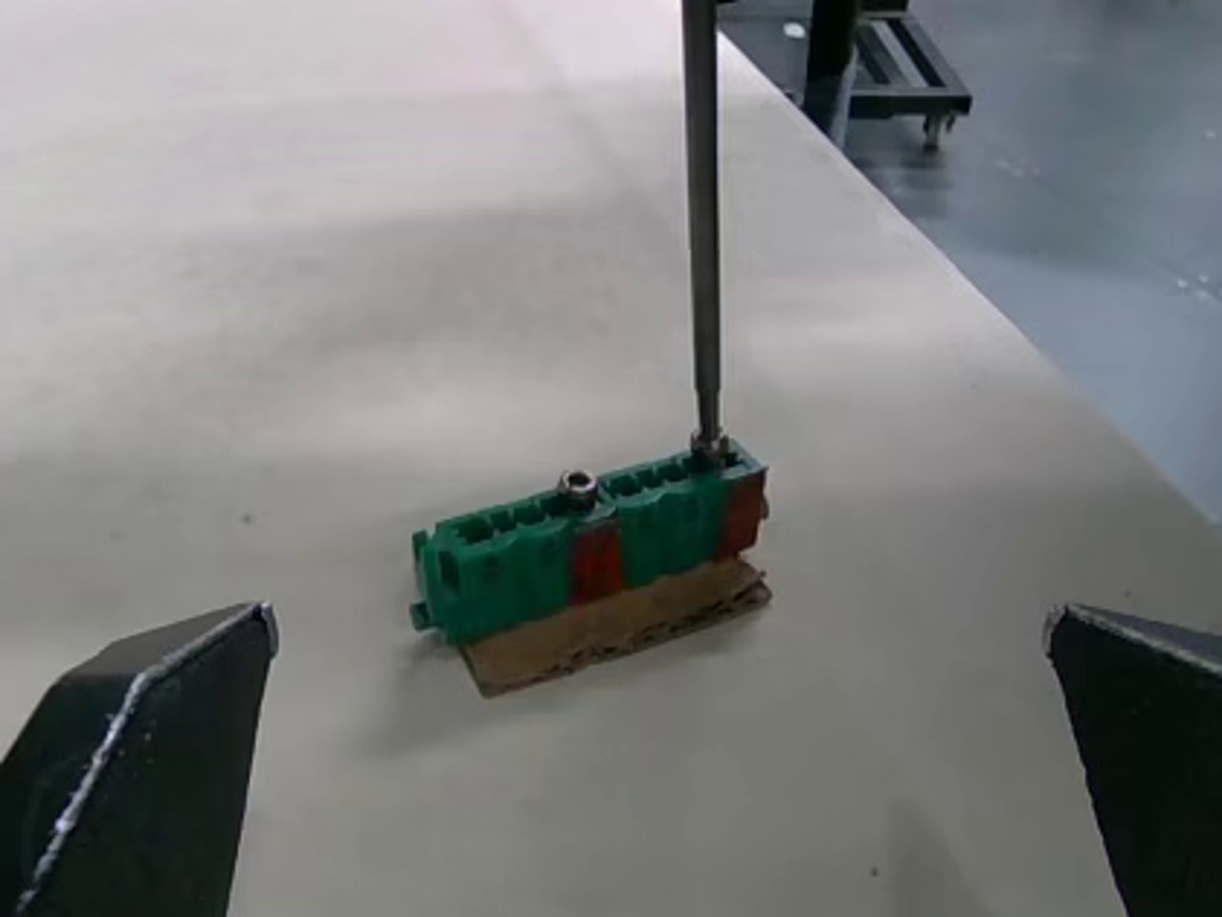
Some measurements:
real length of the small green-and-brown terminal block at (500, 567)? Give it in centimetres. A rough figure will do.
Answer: About 5 centimetres.
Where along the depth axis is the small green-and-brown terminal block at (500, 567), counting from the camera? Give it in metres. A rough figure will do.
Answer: About 0.14 metres.
